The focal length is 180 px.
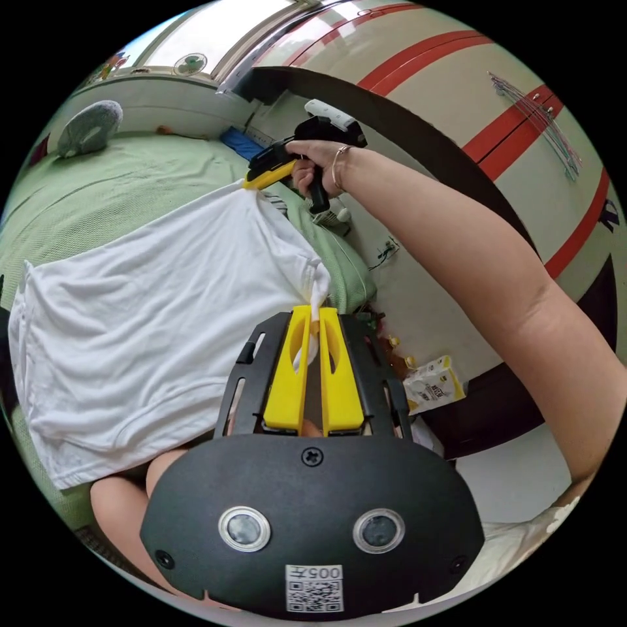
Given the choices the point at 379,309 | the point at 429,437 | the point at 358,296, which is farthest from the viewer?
the point at 429,437

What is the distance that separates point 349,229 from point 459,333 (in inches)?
36.89

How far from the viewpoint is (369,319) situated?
3.352 feet

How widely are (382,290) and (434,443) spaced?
5.275 ft

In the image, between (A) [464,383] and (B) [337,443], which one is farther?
(A) [464,383]

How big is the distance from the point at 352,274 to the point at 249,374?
0.715m

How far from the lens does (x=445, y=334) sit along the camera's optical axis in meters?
0.960

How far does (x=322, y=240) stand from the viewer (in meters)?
0.709

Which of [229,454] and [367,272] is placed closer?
[229,454]

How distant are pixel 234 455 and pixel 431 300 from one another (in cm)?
114.8

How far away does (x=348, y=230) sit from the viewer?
41.02 inches

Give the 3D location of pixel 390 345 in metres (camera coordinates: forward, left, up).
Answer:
(1.081, -0.465, -0.174)

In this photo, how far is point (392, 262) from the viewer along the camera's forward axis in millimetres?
981

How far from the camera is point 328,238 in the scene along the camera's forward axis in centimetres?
77.1

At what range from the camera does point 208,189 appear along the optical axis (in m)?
0.469

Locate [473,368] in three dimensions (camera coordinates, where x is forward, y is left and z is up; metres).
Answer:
(0.921, -1.054, -0.334)

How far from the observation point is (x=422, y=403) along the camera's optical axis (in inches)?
41.15

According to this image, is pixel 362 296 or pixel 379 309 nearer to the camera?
pixel 362 296

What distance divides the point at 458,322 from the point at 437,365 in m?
0.292

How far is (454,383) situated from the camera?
873 mm

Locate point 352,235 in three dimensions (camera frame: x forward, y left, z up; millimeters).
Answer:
(1044, -223, 506)

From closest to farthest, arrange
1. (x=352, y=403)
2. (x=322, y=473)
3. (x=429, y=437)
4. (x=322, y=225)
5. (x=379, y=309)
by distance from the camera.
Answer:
(x=322, y=473) → (x=352, y=403) → (x=322, y=225) → (x=379, y=309) → (x=429, y=437)

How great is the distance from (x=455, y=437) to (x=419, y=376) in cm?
120.5
